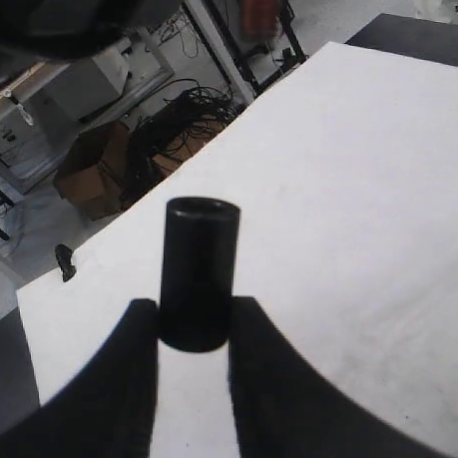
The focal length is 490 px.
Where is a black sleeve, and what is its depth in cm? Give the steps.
Pixel: (200, 248)
Endpoints: (192, 352), (204, 197)
Size in the image = sqrt((204 - 192)^2 + (352 - 197)^2) = 155 px
Real size: about 3.6 cm
Depth = focal length * real size / size in the image = 490 * 3.6 / 155 = 11.4 cm
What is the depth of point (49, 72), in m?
1.594
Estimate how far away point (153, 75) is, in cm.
305.5
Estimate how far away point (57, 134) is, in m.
3.201
